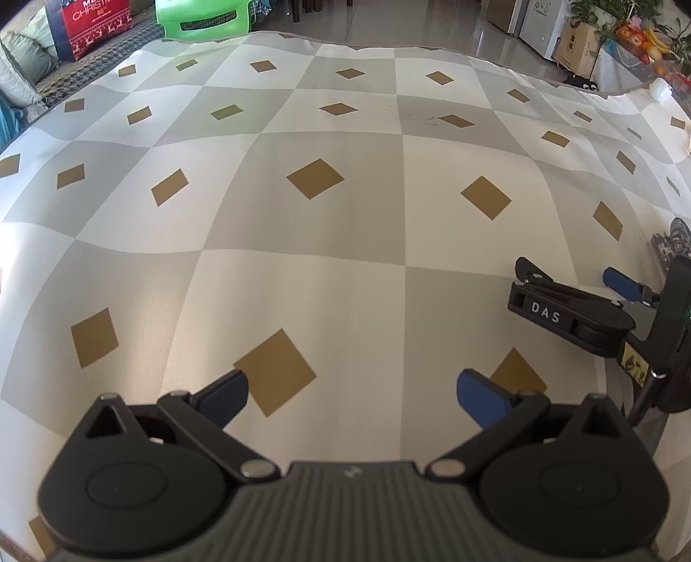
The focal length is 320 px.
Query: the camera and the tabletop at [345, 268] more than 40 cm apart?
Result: nope
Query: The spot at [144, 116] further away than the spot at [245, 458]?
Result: yep
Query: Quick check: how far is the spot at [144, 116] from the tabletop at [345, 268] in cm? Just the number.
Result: 46.0
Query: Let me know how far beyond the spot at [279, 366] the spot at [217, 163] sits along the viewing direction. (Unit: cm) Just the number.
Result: 10.9
